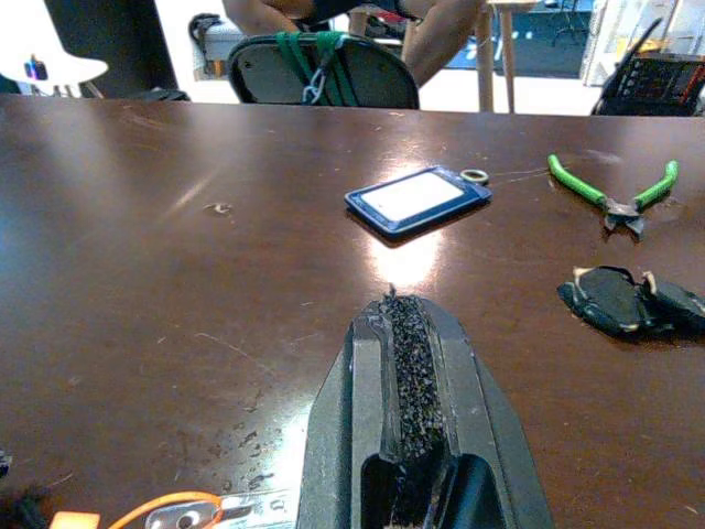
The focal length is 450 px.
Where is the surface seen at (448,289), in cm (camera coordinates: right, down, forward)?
(5.8, 1.7, 27.5)

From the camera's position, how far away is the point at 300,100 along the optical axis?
936 mm

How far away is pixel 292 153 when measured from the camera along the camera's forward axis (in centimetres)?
45.5

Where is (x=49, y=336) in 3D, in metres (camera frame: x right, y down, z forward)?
(-0.178, 0.043, 0.258)

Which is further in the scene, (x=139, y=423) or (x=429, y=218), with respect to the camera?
(x=429, y=218)

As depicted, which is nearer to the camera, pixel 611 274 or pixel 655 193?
pixel 611 274

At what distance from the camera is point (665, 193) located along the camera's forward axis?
353 millimetres

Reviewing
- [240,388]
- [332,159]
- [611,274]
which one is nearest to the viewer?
[240,388]

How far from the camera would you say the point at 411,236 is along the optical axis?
325mm

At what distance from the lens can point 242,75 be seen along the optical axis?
0.913 m

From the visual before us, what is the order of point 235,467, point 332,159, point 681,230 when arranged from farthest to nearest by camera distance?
point 332,159
point 681,230
point 235,467

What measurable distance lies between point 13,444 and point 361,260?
0.207m

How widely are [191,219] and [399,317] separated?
30.9 cm

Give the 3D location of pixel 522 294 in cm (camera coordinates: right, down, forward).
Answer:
(10.1, 2.0, 26.7)

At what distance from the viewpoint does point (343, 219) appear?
0.347 meters

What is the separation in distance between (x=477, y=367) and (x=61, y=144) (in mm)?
580

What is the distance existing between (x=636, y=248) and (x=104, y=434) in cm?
33.0

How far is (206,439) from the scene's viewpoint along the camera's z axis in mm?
199

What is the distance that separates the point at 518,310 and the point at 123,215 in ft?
1.036

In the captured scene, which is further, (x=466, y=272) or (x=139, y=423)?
(x=466, y=272)

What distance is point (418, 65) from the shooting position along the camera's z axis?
1039 mm

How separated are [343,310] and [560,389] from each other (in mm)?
121

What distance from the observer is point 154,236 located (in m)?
0.341
